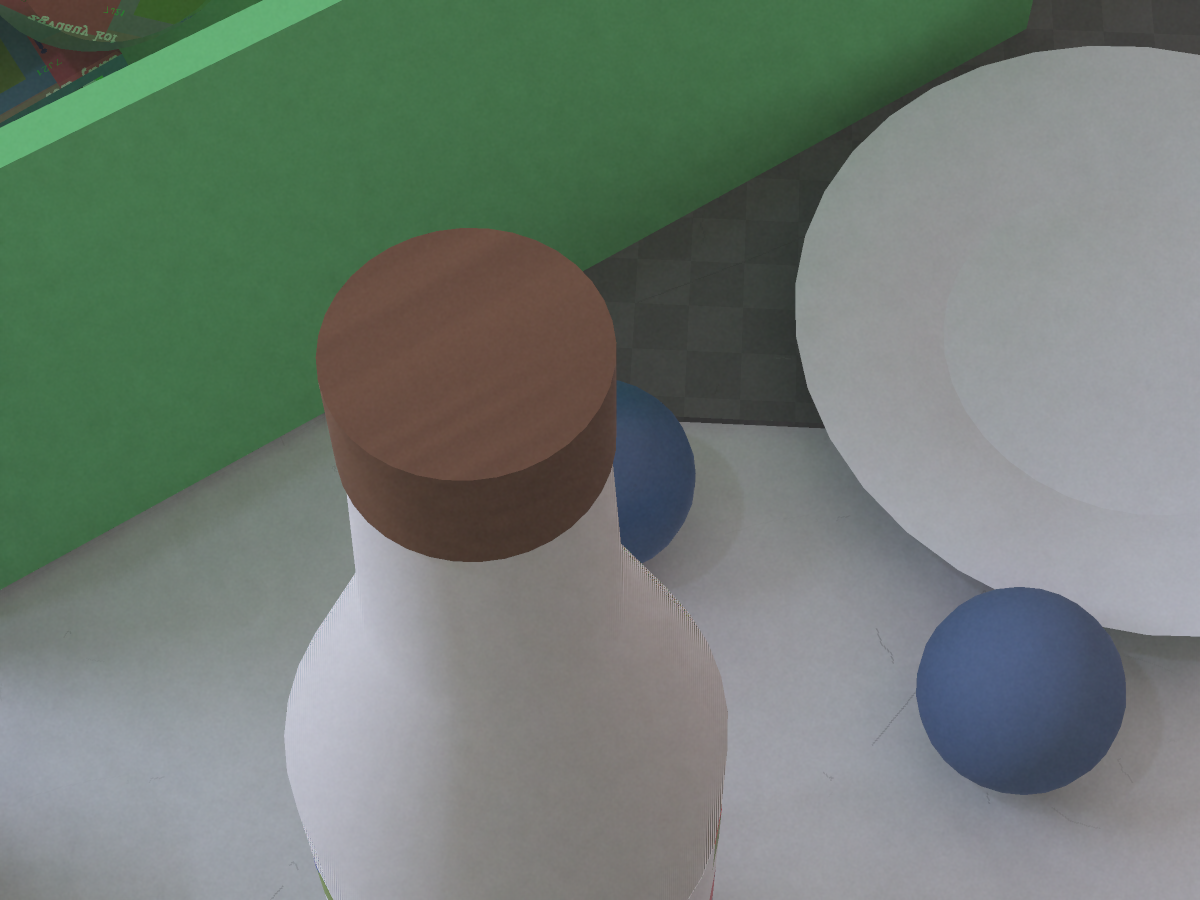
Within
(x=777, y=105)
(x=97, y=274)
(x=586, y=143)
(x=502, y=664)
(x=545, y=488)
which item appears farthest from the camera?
(x=777, y=105)

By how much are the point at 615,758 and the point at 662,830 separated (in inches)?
0.74

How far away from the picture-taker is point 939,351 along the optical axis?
19.37 inches

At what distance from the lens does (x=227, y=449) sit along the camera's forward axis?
0.48 m

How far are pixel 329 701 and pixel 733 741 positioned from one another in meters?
0.18

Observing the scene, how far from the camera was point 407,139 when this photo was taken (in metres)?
0.43

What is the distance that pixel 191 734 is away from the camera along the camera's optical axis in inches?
17.92

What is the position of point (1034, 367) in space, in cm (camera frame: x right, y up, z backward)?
(9.4, 1.8, -49.0)

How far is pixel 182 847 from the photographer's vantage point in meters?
0.44

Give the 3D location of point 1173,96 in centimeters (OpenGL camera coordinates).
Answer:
(13.1, 8.1, -51.7)

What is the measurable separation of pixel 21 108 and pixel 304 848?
0.17m

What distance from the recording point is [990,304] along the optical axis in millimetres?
499

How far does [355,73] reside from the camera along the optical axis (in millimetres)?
410

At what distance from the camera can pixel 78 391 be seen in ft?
1.42

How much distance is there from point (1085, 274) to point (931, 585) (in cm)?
8.4

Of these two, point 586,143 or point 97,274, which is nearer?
point 97,274

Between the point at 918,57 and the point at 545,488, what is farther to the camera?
the point at 918,57
